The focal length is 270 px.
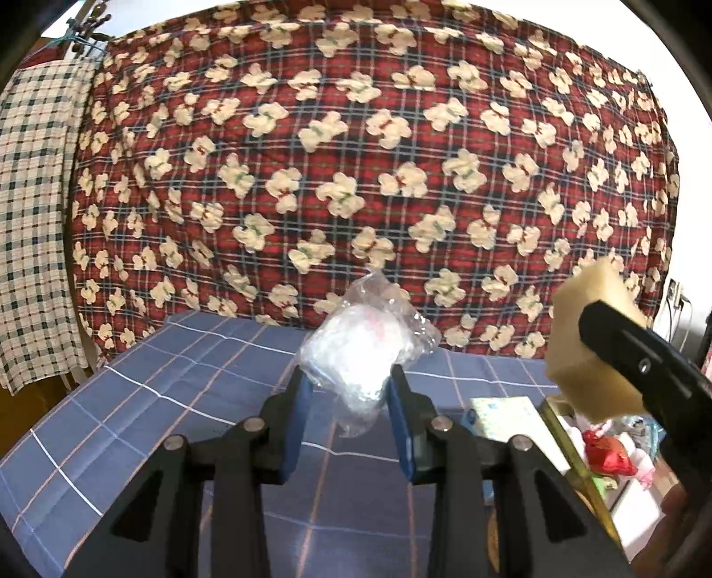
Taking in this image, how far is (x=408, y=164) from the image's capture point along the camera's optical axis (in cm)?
37.7

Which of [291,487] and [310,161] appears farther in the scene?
[310,161]

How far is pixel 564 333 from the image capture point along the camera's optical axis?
9.0 cm

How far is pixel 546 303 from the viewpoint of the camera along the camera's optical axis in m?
0.456

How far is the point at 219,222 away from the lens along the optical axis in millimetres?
435

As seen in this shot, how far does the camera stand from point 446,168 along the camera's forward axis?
1.223 ft

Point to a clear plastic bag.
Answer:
(360, 351)

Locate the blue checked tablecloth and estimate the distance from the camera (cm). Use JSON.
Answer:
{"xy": [177, 378], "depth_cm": 31.7}

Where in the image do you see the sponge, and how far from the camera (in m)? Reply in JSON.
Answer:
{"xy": [567, 338], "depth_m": 0.087}

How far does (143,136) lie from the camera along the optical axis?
37.5 centimetres

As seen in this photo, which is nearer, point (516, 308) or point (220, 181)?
point (220, 181)

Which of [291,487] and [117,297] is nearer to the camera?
[291,487]

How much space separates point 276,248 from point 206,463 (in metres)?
0.417

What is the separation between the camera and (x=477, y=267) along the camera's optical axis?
43.4 centimetres

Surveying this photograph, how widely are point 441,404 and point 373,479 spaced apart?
0.162 m

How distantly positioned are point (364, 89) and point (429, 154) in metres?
0.163

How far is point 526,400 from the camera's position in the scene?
27.3cm

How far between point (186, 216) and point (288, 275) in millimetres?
238

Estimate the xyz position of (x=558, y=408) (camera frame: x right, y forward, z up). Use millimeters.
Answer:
(312, 292, -155)

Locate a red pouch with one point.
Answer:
(605, 453)

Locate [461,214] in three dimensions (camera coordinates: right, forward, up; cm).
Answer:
(18.4, 39.9, 14.6)
